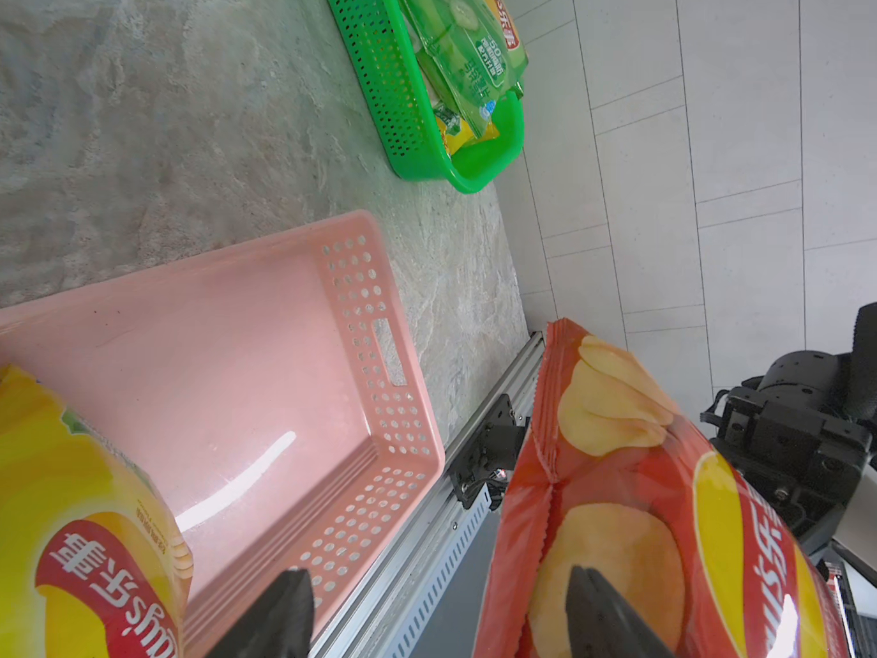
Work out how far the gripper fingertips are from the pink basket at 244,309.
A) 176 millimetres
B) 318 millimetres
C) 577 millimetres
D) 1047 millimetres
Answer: B) 318 millimetres
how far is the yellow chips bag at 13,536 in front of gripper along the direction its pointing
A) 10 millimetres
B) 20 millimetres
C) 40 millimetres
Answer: C) 40 millimetres
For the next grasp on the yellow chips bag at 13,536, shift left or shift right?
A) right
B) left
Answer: B) left
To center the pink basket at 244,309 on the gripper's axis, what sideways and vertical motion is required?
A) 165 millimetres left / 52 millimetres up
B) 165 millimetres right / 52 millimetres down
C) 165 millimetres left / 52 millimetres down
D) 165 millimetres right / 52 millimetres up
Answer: C) 165 millimetres left / 52 millimetres down
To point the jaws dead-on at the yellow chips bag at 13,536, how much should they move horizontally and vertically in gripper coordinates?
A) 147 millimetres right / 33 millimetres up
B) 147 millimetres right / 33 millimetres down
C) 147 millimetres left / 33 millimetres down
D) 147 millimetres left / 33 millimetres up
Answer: C) 147 millimetres left / 33 millimetres down
